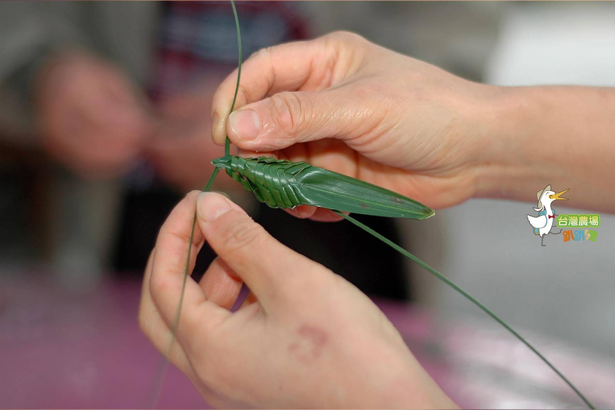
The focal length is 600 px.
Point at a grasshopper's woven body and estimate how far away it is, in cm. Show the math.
Pixel: (316, 189)
Opposite edges: (212, 163), (433, 213)
Apparent size = √((433 - 212)² + (213 - 163)²) = 227 px
True size ≈ 9.8 cm
Distance from the camera = focal length · true size / apparent size = 600 · 9.8 / 227 = 25.9 cm
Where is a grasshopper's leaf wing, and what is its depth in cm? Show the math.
Pixel: (355, 196)
Opposite edges: (295, 179), (432, 214)
Apparent size = √((432 - 295)² + (214 - 179)²) = 141 px
True size ≈ 6.1 cm
Distance from the camera = focal length · true size / apparent size = 600 · 6.1 / 141 = 26.0 cm
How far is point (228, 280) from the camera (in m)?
0.27
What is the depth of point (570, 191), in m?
0.31
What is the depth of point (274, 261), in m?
0.23
